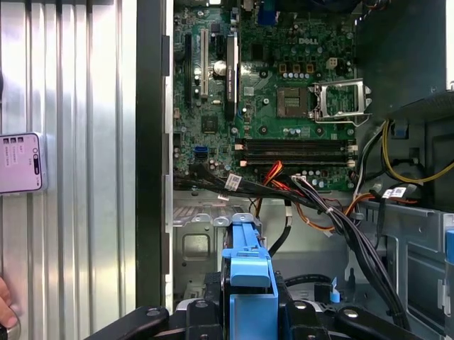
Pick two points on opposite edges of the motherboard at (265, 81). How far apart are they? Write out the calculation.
Physical span ≈ 20.8 cm
Opposite edges: (265, 174), (266, 14)
Span in pixels = √((266 − 265)² + (174 − 14)²) = 160 px
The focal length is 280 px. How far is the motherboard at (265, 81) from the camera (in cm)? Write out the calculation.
Depth = focal length × physical span ÷ span in pixels = 280 × 20.8 ÷ 160 = 36.4 cm
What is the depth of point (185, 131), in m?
0.367
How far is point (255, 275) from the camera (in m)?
0.122
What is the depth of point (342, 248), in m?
0.393
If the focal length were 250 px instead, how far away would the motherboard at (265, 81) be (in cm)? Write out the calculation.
Depth = focal length × physical span ÷ span in pixels = 250 × 20.8 ÷ 160 = 32.5 cm
